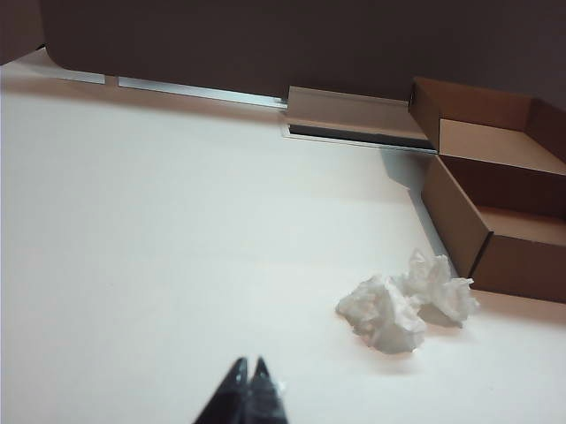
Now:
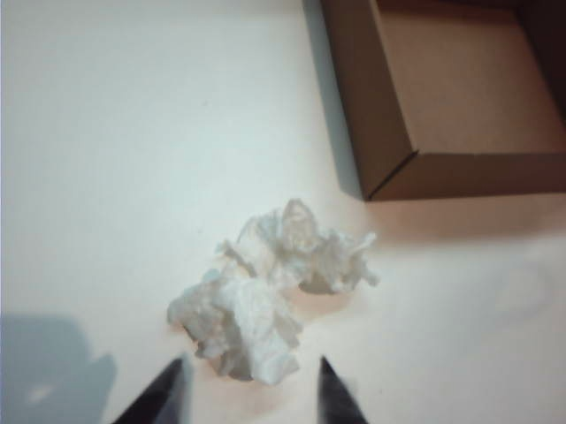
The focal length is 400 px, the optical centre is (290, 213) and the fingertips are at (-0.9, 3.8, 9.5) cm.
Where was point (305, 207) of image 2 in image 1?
[423, 256]
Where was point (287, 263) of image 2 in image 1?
[412, 296]
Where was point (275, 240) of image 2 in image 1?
[403, 286]
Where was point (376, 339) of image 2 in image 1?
[483, 359]
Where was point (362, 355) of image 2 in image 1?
[472, 365]
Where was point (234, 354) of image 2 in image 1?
[380, 325]
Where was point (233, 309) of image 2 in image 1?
[383, 288]
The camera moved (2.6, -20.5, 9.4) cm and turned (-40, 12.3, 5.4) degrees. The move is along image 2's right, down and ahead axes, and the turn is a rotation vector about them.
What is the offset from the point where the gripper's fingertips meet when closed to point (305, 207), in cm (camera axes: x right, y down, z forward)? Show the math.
Same point in image 1: (423, 256)
Lens distortion: small
Without the rotation = (423, 256) rotated by (40, -12.3, -5.4) degrees = (335, -62)
Disparity in y = -62 - 207 = -269 px
Pixels from centre = -62 - 213 = -275 px
Depth = (focal length * move down - pixels from centre * move ahead) / disparity = (400 * (-20.5) - (-275) * 9.4) / (-269) = (-8200 - (-2585)) / (-269) = -5615 / (-269) = 20.9 cm
Right of the camera = (x - centre x) * depth / focal length = (305 - 290) * 20.9 / 400 = 0.8 cm
Down from the camera = (y - centre y) * depth / focal length = (207 - 213) * 20.9 / 400 = -0.3 cm
From the fingertips = (right, down, depth) - fingertips = (0.8, -0.3, 20.9) - (-0.9, 3.8, 9.5) = (1.7, -4.1, 11.4) cm
Between the fingers? no
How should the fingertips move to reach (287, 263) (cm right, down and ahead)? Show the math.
Same point in image 1: (412, 296)
Lens distortion: small
Without the rotation = (412, 296) rotated by (40, -12.3, -5.4) degrees = (321, -9)
Disparity in y = -9 - 263 = -272 px
Pixels from centre = -9 - 213 = -222 px
Depth = (focal length * move down - pixels from centre * move ahead) / disparity = (400 * (-20.5) - (-222) * 9.4) / (-272) = (-8200 - (-2086.8)) / (-272) = -6113.2 / (-272) = 22.5 cm
Right of the camera = (x - centre x) * depth / focal length = (287 - 290) * 22.5 / 400 = -0.2 cm
Down from the camera = (y - centre y) * depth / focal length = (263 - 213) * 22.5 / 400 = 2.8 cm
From the fingertips = (right, down, depth) - fingertips = (-0.2, 2.8, 22.5) - (-0.9, 3.8, 9.5) = (0.7, -1.0, 13.0) cm
Between the fingers? no
